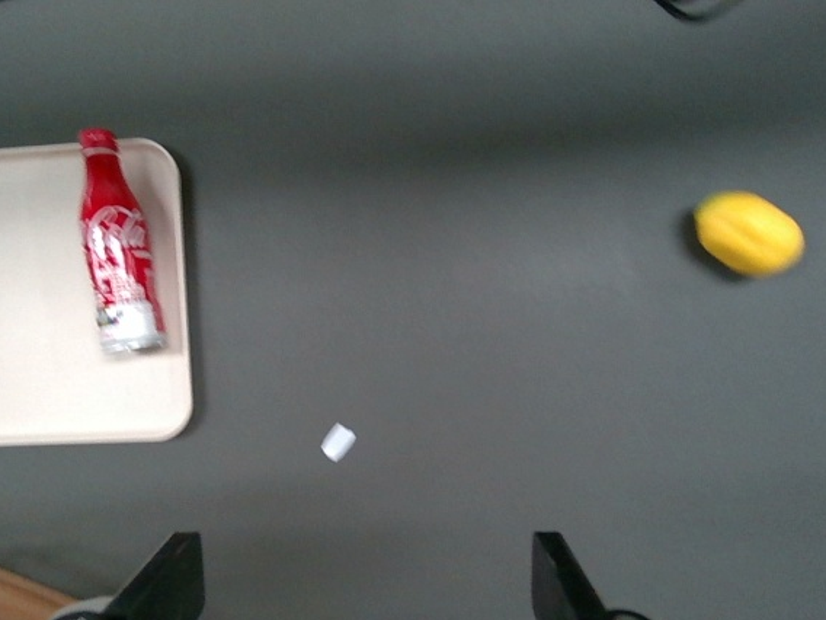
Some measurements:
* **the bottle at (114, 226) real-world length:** 0.19 m
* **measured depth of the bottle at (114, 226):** 0.46 m
